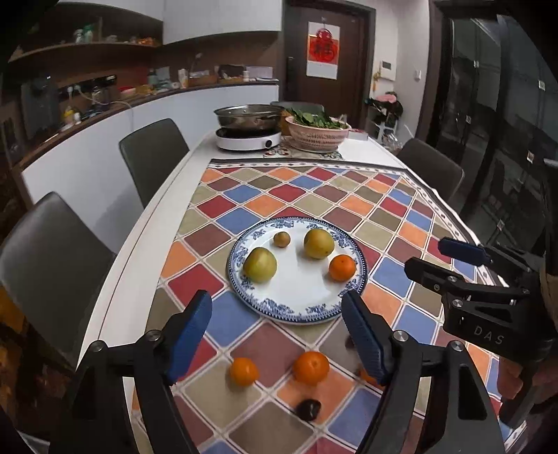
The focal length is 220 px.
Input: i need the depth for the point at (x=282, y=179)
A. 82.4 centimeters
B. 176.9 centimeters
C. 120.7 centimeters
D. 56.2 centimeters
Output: D
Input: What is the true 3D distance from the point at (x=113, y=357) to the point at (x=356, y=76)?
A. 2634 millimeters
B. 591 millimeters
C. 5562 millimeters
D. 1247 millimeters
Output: A
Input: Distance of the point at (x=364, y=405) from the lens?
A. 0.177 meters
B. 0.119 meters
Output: A
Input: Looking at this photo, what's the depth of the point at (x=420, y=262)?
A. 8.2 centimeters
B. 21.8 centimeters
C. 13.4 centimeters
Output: C
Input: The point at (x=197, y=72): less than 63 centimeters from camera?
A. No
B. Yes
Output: A
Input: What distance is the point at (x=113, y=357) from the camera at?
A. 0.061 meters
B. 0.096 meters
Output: A
